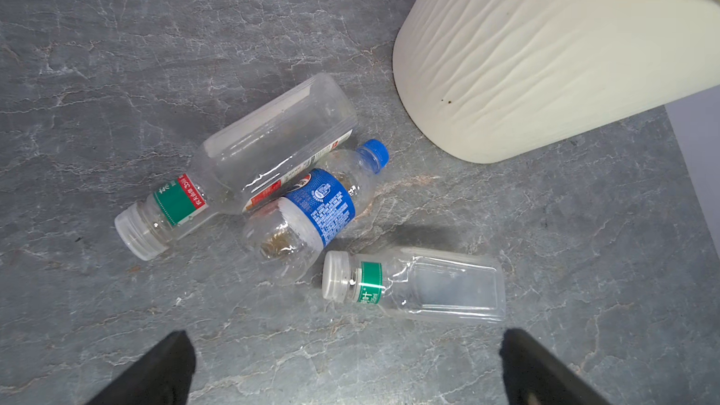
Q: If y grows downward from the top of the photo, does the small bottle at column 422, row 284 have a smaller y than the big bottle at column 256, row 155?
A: No.
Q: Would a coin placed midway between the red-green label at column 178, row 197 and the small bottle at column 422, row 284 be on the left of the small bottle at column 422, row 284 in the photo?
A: Yes.
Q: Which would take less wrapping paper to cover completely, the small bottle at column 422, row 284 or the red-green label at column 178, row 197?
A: The red-green label.
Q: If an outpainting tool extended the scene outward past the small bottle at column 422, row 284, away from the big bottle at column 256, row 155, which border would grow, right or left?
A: Right.
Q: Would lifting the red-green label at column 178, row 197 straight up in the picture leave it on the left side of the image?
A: Yes.
